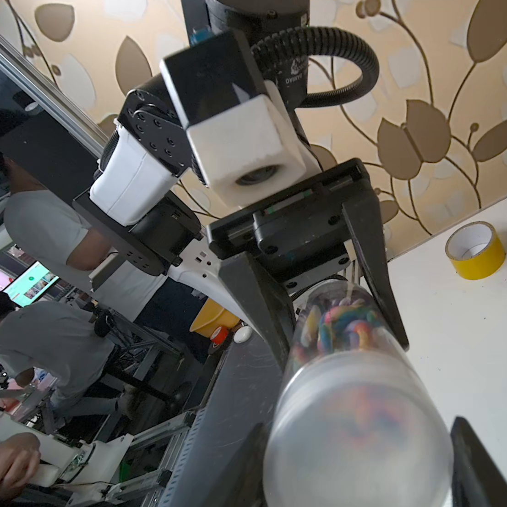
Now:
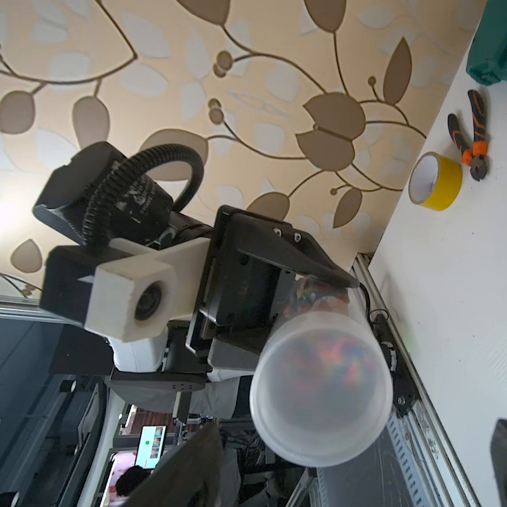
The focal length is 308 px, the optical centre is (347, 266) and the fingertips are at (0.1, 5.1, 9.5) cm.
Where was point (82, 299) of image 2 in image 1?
[212, 105]
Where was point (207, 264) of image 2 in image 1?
[299, 187]
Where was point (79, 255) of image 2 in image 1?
[252, 63]
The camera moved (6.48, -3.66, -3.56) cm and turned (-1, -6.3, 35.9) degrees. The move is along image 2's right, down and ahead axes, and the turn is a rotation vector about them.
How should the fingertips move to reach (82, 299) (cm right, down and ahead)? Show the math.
Same point in image 1: (212, 105)
Lens distortion: small
Corrected for the turn = (212, 105) rotated by (1, 6.3, -35.9) degrees = (182, 202)
Parallax in x = 182 - 82 = 100 px
Pixels from centre = 182 - 347 = -165 px
Depth = (focal length * move right - pixels from centre * move ahead) / parallax = (308 * 6.48 - (-165) * (-3.56)) / 100 = (1995.84 - 587.4) / 100 = 1408.44 / 100 = 14.1 cm
Right of the camera = (x - centre x) * depth / focal length = (82 - 347) * 14.1 / 308 = -12.1 cm
Down from the camera = (y - centre y) * depth / focal length = (299 - 266) * 14.1 / 308 = 1.5 cm
Offset = (right, down, depth) - fingertips = (-12.1, 1.5, 14.1) - (0.1, 5.1, 9.5) = (-12.2, -3.6, 4.6) cm
Is that point where the fingertips would close? no
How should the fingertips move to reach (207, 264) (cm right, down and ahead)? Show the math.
Same point in image 1: (299, 187)
Lens distortion: small
Corrected for the turn = (299, 187) rotated by (1, 6.3, -35.9) degrees = (293, 216)
Parallax in x = 293 - 207 = 86 px
Pixels from centre = 293 - 347 = -54 px
Depth = (focal length * move right - pixels from centre * move ahead) / parallax = (308 * 6.48 - (-54) * (-3.56)) / 86 = (1995.84 - 192.24) / 86 = 1803.6 / 86 = 21.0 cm
Right of the camera = (x - centre x) * depth / focal length = (207 - 347) * 21.0 / 308 = -9.5 cm
Down from the camera = (y - centre y) * depth / focal length = (264 - 266) * 21.0 / 308 = -0.1 cm
Offset = (right, down, depth) - fingertips = (-9.5, -0.1, 21.0) - (0.1, 5.1, 9.5) = (-9.6, -5.2, 11.5) cm
Is that point where the fingertips would close? no
